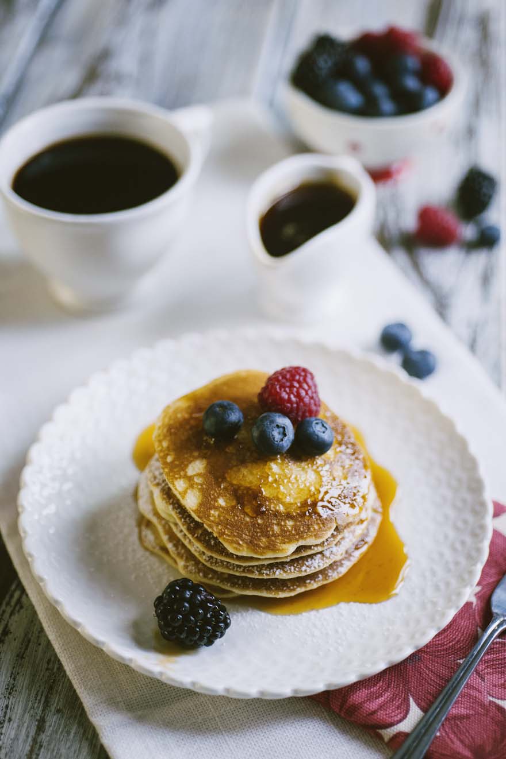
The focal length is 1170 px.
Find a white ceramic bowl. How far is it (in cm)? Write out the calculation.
Position in the image: (375, 130)
Edges: (298, 134), (457, 111)
Apparent span = √((457 - 298)² + (134 - 111)²) = 161 px
Real span ≈ 9.4 cm
Distance from the camera = focal length × real span / apparent span = 1170 × 9.4 / 161 = 68.3 cm
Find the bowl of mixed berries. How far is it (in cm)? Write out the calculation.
Position in the image: (373, 95)
Edges: (286, 101), (463, 90)
Apparent span = √((463 - 286)² + (101 - 90)²) = 177 px
Real span ≈ 10.4 cm
Distance from the camera = focal length × real span / apparent span = 1170 × 10.4 / 177 = 68.7 cm
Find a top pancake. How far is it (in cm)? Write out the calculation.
Position in the image: (255, 478)
Edges: (155, 429), (359, 519)
Apparent span = √((359 - 155)² + (519 - 429)²) = 223 px
Real span ≈ 9.3 cm
Distance from the camera = focal length × real span / apparent span = 1170 × 9.3 / 223 = 48.8 cm
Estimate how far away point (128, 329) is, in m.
0.607
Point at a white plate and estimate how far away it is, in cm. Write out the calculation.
Position in the image: (255, 641)
Edges: (19, 504), (486, 539)
Apparent span = √((486 - 19)² + (539 - 504)²) = 468 px
Real span ≈ 20.0 cm
Distance from the camera = focal length × real span / apparent span = 1170 × 20.0 / 468 = 50.0 cm
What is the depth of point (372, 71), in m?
0.702
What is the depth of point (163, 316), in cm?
61.5
